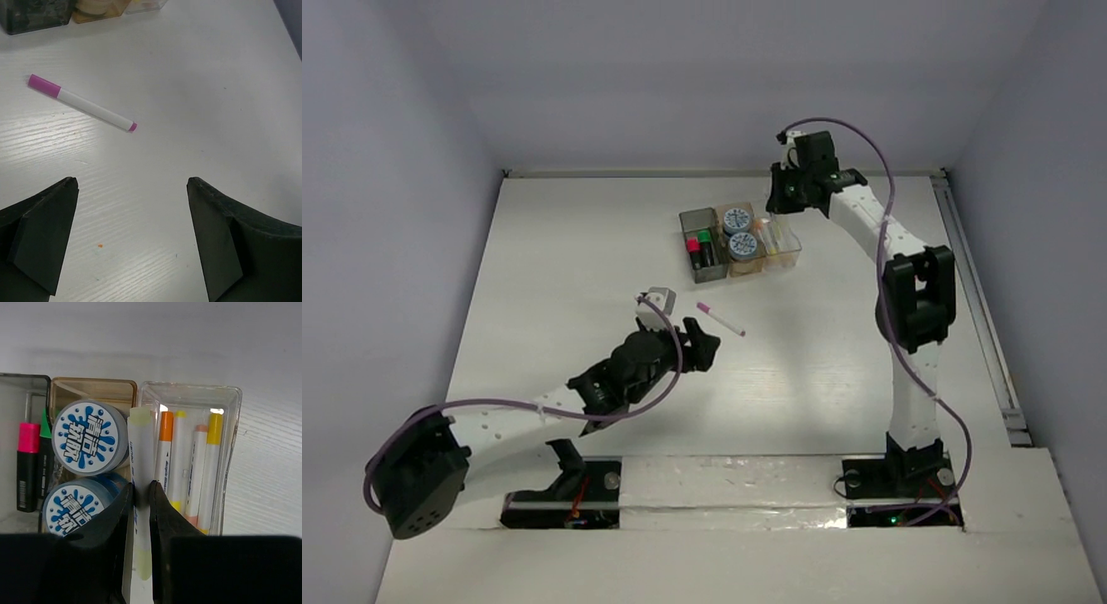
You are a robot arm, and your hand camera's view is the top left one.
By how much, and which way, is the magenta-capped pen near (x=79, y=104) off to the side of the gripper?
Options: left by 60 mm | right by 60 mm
left by 60 mm
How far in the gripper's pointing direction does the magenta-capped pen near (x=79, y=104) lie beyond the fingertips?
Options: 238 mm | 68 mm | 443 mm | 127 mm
127 mm
